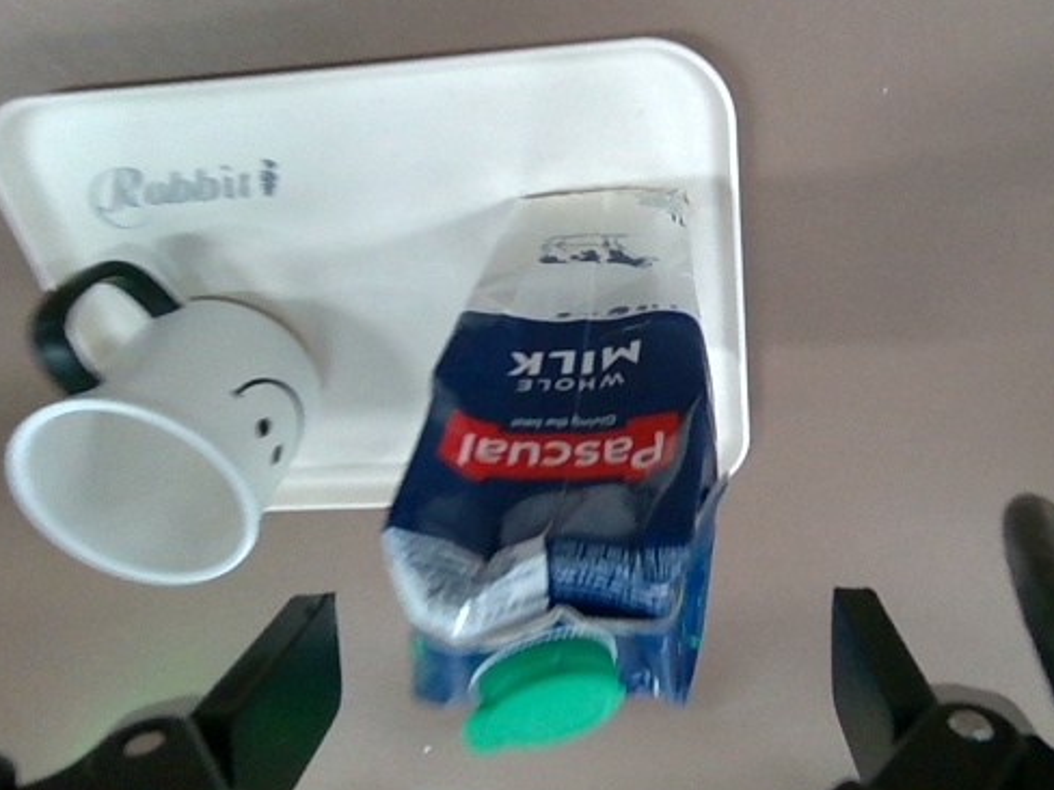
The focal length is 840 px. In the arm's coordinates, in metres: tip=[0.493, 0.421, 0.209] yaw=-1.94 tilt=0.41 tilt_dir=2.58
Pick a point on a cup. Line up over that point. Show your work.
Cup: at (147, 473)
Where the gripper would land: (587, 587)
Error right in the image ≈ -0.211 m
Error up in the image ≈ -0.106 m (measured parallel to the ground, though from here the point appears above the landing spot)
Image right, in the arm's axes = (cos(yaw), sin(yaw)) = (cos(-1.94), sin(-1.94)) = (-0.361, -0.933)
Image up, in the arm's axes = (-sin(yaw), cos(yaw)) = (0.933, -0.361)
Move = error right · image right + error up · image up = -0.211 · (-0.361, -0.933) + (-0.106) · (0.933, -0.361) = (-0.023, 0.235) m
Goal = tip + move = (0.493, 0.421) + (-0.023, 0.235) = (0.470, 0.656) m
Length of the move = √((-0.023)² + 0.235²) = 0.236 m
Lined up already (within 0.02 m)? 0.236 ≥ 0.02, so no
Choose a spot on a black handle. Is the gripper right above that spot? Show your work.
Black handle: at (52, 339)
Where the gripper would land: (587, 587)
Error right in the image ≈ -0.219 m
Error up in the image ≈ -0.032 m (measured parallel to the ground, though from here the point appears above the landing spot)
Image right, in the arm's axes = (cos(yaw), sin(yaw)) = (cos(-1.94), sin(-1.94)) = (-0.361, -0.933)
Image up, in the arm's axes = (-sin(yaw), cos(yaw)) = (0.933, -0.361)
Move = error right · image right + error up · image up = -0.219 · (-0.361, -0.933) + (-0.032) · (0.933, -0.361) = (0.049, 0.216) m
Goal = tip + move = (0.493, 0.421) + (0.049, 0.216) = (0.542, 0.637) m
Length of the move = √(0.049² + 0.216²) = 0.221 m
Lined up (within 0.02 m)? 0.221 ≥ 0.02, so no
